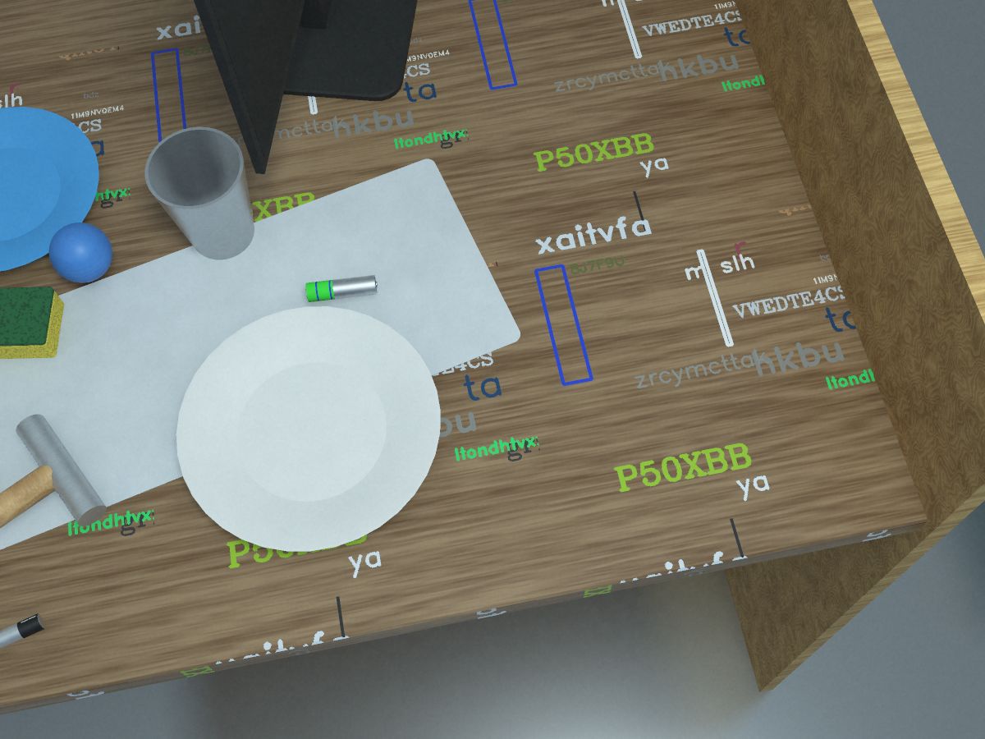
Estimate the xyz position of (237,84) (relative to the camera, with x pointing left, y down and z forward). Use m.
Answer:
(0.201, -0.225, 0.917)

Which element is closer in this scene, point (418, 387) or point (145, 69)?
point (418, 387)

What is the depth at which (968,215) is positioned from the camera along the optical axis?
2055mm

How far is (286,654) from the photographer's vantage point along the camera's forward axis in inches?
38.60

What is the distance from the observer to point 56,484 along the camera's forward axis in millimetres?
1006

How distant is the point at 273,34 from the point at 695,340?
1.526 ft

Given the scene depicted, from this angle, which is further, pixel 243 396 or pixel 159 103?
pixel 159 103

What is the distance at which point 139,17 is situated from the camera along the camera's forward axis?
125.7cm

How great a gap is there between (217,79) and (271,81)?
0.777 feet

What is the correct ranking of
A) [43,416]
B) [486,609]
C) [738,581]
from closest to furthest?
[486,609], [43,416], [738,581]

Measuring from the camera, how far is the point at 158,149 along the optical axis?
1048 mm

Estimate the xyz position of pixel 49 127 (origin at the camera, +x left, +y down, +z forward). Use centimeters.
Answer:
(45.0, -24.6, 118.1)

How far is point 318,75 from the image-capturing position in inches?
47.46

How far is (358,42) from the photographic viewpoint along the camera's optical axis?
1.223m

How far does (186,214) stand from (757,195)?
0.544 metres

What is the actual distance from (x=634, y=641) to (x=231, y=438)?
91.1 cm

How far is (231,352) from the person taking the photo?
1.062 meters
